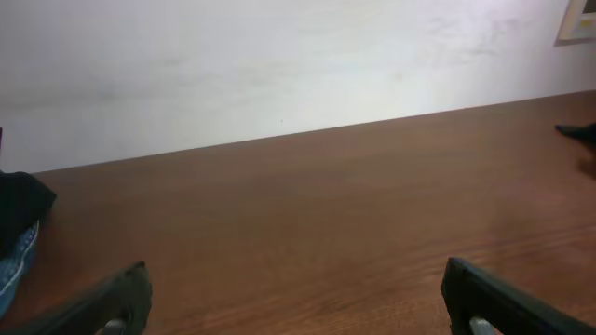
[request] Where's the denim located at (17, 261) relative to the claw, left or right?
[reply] Left, judging by the image.
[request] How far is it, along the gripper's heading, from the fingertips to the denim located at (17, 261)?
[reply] 16.4 cm in the pointing direction.
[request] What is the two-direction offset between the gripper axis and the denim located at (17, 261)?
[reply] Move 29.0 cm to the left and 15.1 cm down.
